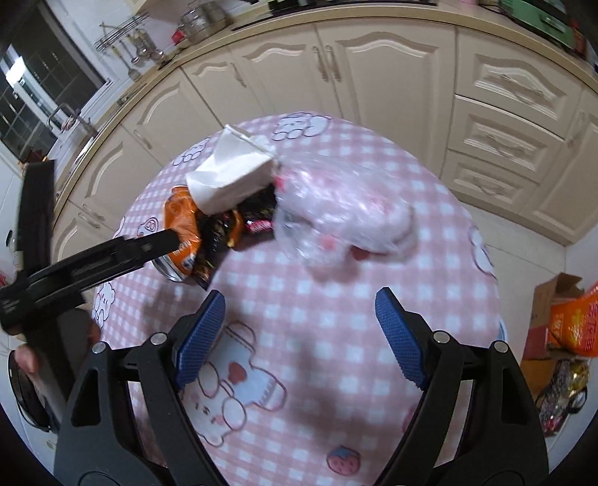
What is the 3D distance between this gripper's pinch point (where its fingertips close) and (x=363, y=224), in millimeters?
65

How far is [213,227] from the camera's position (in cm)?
22.1

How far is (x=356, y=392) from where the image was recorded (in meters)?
0.133

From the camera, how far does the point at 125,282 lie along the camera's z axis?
269 millimetres

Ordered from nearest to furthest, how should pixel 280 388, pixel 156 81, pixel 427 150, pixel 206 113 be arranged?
pixel 280 388 < pixel 427 150 < pixel 156 81 < pixel 206 113

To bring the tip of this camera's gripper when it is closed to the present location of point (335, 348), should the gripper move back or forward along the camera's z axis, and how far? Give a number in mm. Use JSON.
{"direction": "forward", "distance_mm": 25}

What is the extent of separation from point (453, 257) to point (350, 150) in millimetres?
151

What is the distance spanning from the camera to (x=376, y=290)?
0.165 m

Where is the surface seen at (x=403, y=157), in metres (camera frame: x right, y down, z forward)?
(0.106, -0.075, 0.213)

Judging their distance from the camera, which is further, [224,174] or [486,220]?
[486,220]

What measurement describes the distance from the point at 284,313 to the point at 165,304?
151 mm

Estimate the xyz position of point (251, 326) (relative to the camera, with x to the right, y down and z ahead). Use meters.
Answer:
(-0.042, 0.082, 0.183)

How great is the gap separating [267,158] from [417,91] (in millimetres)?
620

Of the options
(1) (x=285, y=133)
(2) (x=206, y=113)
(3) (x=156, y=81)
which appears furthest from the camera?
(2) (x=206, y=113)

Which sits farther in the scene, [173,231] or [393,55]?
[393,55]

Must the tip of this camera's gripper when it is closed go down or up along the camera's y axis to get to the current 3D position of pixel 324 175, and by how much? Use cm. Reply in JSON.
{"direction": "up", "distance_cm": 7.8}

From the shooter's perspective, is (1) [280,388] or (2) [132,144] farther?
(2) [132,144]

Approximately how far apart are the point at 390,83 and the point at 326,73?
219 millimetres

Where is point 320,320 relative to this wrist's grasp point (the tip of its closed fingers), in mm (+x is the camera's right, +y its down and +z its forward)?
(14, 33, 39)

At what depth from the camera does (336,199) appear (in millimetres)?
162

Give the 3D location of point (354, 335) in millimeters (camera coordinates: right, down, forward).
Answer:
(40, 78, 154)

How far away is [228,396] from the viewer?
0.157 m

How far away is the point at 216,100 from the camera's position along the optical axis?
1034 millimetres

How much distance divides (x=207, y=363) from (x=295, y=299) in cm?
10.8

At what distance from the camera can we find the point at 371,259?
0.177 m

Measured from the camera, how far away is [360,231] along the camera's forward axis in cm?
15.7

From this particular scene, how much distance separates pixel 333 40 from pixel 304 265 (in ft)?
2.234
